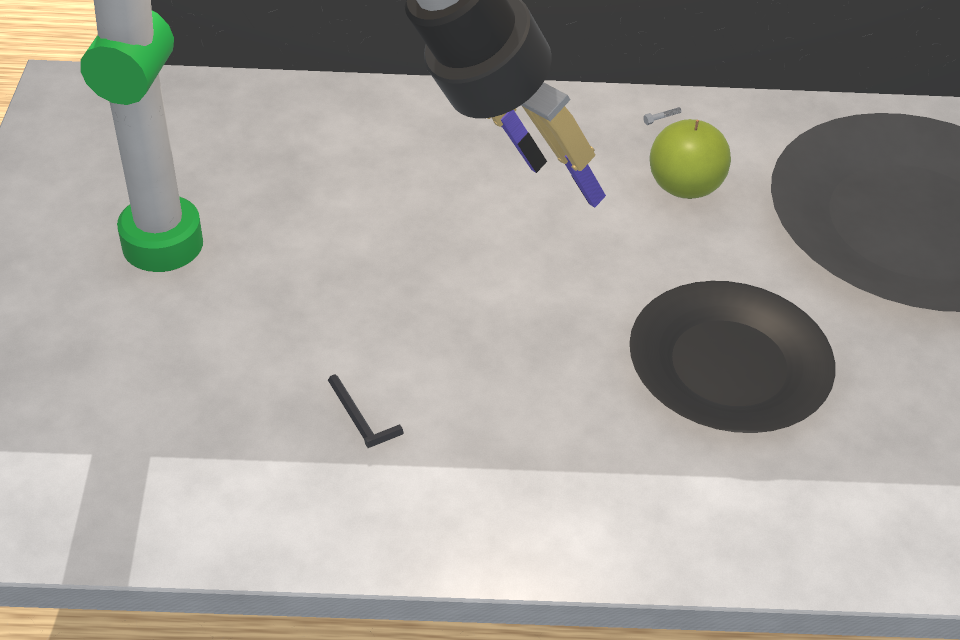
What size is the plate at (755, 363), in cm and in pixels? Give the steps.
Physical size ≈ 16.2 cm
Edges: (632, 328), (832, 385)
Size in the image = √((832 - 632)² + (385 - 328)²) = 208 px
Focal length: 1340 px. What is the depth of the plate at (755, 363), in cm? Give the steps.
Distance from the camera = focal length · physical size / size in the image = 1340 · 16.2 / 208 = 104.4 cm
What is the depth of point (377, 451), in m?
1.004
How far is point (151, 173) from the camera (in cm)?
106.4
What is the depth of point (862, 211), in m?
1.207
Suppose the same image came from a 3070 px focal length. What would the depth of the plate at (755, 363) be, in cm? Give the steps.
Distance from the camera = focal length · physical size / size in the image = 3070 · 16.2 / 208 = 239.1 cm
